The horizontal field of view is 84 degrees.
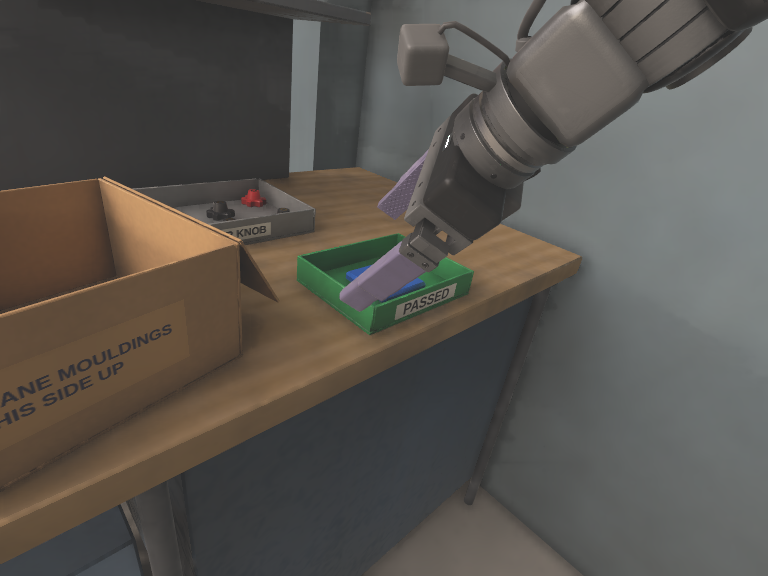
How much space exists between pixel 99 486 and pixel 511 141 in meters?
0.37

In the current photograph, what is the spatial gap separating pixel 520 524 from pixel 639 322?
68.9 cm

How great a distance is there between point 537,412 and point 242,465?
79.3cm

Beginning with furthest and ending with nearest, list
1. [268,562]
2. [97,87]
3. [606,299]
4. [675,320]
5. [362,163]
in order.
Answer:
[362,163] → [606,299] → [675,320] → [97,87] → [268,562]

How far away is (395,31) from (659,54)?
105.8 cm

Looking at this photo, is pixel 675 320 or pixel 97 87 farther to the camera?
pixel 675 320

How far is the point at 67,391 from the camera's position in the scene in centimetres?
30.5

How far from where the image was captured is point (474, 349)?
0.81 m

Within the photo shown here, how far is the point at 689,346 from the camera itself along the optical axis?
78.2 cm

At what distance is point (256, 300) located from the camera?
55.0cm

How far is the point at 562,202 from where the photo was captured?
888 mm

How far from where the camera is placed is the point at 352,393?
1.917 ft

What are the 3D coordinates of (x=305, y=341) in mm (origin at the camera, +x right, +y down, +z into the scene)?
(-90, 61, 488)

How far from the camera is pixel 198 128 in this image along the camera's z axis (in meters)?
0.87

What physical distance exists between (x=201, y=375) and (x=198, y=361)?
18mm

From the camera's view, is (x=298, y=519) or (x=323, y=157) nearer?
(x=298, y=519)

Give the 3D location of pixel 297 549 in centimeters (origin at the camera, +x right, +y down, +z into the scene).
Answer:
(-13.6, 41.0, 66.9)

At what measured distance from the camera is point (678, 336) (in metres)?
0.79

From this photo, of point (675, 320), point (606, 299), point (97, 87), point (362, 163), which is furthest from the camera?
point (362, 163)

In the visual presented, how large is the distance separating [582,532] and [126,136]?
1332 mm

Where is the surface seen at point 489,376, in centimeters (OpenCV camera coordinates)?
(22.9, 19.2, 92.5)

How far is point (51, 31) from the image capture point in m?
0.66

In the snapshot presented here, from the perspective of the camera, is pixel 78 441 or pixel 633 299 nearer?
pixel 78 441
